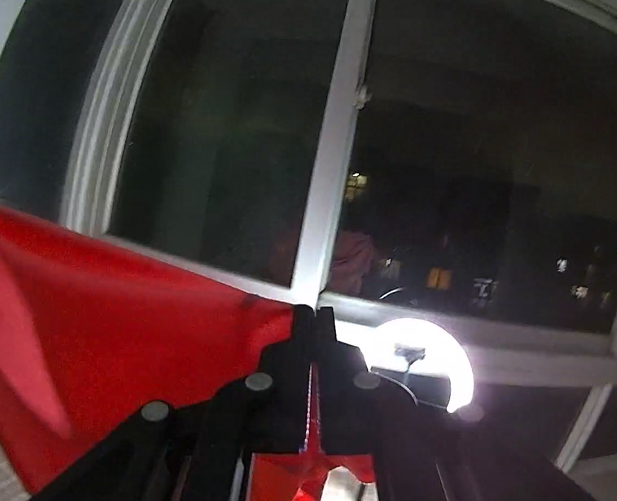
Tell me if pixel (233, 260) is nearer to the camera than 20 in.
No.

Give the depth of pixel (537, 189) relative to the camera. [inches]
28.8 in.

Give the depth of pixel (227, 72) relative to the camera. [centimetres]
83.0 cm.

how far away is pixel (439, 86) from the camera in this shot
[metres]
0.762 m.

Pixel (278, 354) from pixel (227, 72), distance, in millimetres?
925 mm.

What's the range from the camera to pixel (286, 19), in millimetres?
799 mm.

